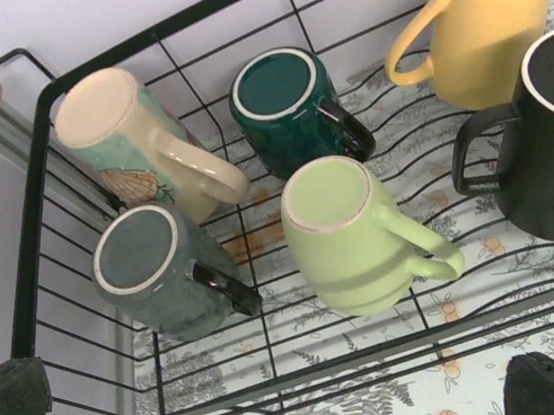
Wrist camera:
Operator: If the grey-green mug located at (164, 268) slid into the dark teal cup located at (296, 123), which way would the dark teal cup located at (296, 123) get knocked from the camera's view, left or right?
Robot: right
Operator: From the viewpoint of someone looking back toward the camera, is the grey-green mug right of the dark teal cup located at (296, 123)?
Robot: yes
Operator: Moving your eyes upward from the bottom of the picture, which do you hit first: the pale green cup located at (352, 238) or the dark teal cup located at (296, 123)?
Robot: the pale green cup
